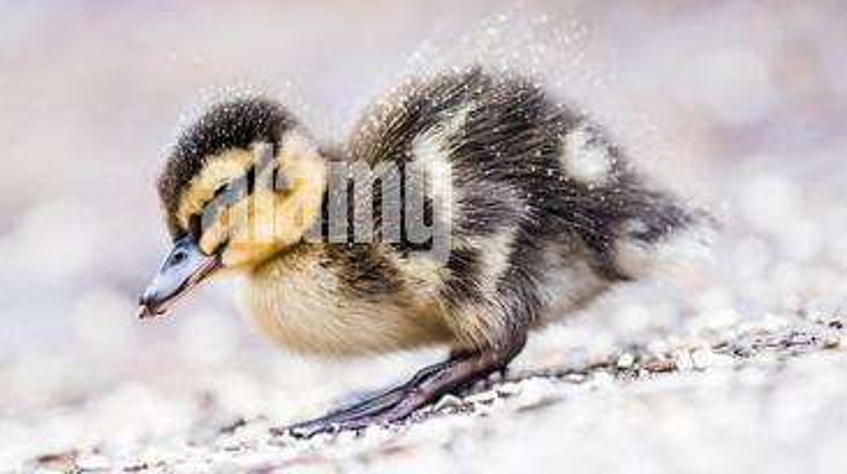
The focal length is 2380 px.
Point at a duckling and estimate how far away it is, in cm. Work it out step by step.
Location: (394, 267)
Edge pixels: (172, 234), (709, 220)
Size in the image = √((709 − 172)² + (234 − 220)²) = 537 px
Real size ≈ 9.9 cm
Distance = focal length × real size ÷ size in the image = 2380 × 9.9 ÷ 537 = 43.9 cm
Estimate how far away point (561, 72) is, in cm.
45.6
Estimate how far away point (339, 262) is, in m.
0.437
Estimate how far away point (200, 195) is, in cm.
43.0
